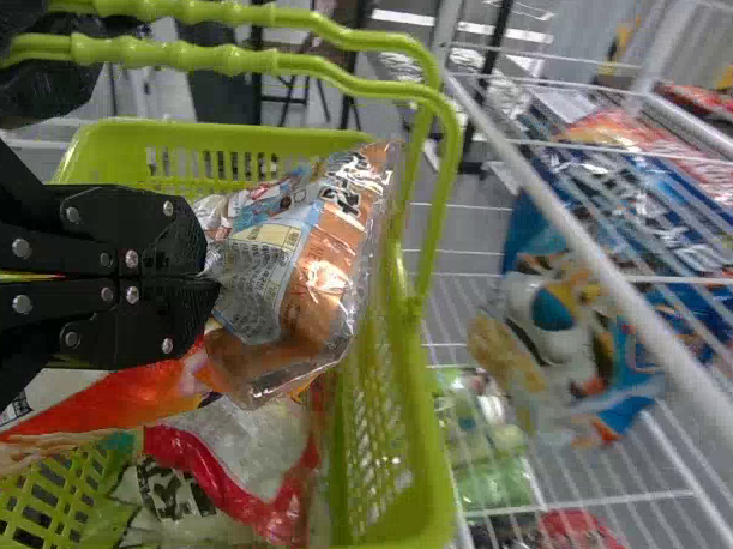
Camera distance of the point at (678, 299)?
Options: 35.1 cm | 18.0 cm | 9.2 cm | 4.7 cm
35.1 cm
Camera distance of the point at (640, 96)?
Options: 52.5 cm | 104.7 cm
52.5 cm
Camera distance of the point at (478, 341)?
Options: 54.0 cm | 29.0 cm | 100.4 cm
54.0 cm
Camera distance of the point at (580, 392)?
Options: 94.9 cm | 41.8 cm | 27.7 cm | 62.9 cm
41.8 cm
Camera distance of the point at (612, 329)?
Options: 39.5 cm | 74.9 cm
39.5 cm
Camera distance of the point at (692, 161)?
Options: 22.6 cm | 145.2 cm | 78.1 cm | 42.0 cm
42.0 cm
